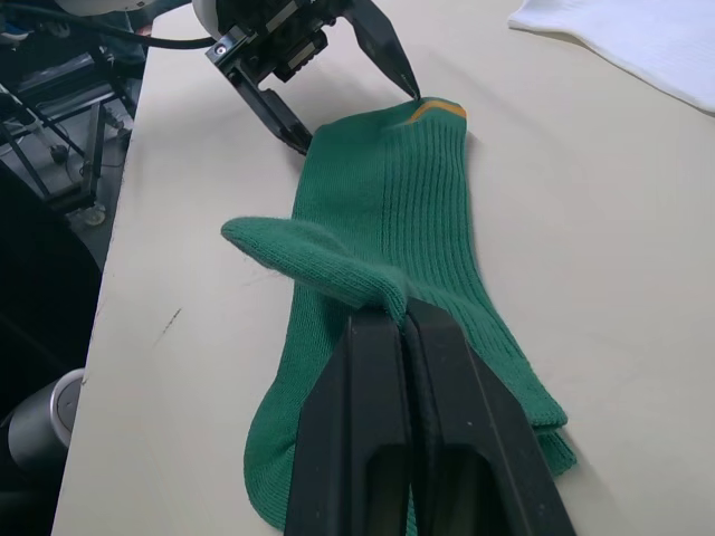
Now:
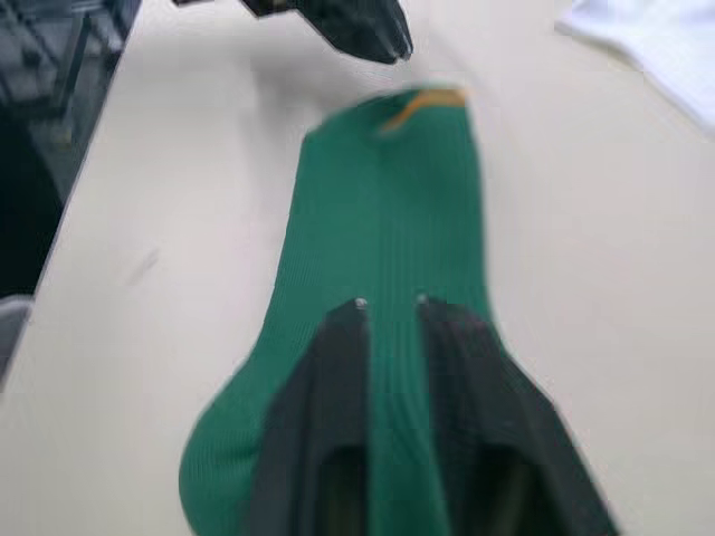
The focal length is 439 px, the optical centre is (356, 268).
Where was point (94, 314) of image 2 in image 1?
[135, 365]
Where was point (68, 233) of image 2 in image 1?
[105, 301]
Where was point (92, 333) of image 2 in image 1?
[135, 381]
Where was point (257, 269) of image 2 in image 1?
[266, 301]
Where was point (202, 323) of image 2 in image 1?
[225, 356]
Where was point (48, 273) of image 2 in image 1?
[93, 337]
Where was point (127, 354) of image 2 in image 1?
[166, 394]
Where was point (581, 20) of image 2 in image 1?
[534, 15]
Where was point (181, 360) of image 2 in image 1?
[211, 390]
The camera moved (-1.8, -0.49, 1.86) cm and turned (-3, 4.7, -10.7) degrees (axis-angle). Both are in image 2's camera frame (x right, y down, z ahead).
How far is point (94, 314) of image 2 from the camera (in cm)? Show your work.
In image 1: (135, 365)
Lens distortion: small
With the camera's turn undone = (135, 365) rotated by (3, -4.7, 10.7) degrees = (77, 298)
Shift in x = 77 - 94 = -17 px
Pixels from centre = 77 - 356 = -279 px
Depth = (focal length * move right - pixels from centre * move ahead) / shift = (439 * (-1.8) - (-279) * 1.86) / (-17) = (-790.2 - (-518.94)) / (-17) = -271.26 / (-17) = 16.0 cm
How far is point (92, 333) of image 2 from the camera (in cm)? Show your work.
In image 1: (135, 381)
Lens distortion: small
With the camera's turn undone = (135, 381) rotated by (3, -4.7, 10.7) degrees = (74, 314)
Shift in y = 314 - 333 = -19 px
Pixels from centre = 314 - 268 = 46 px
Depth = (focal length * move down - pixels from centre * move ahead) / shift = (439 * (-0.49) - 46 * 1.86) / (-19) = (-215.11 - 85.56) / (-19) = -300.67 / (-19) = 15.8 cm
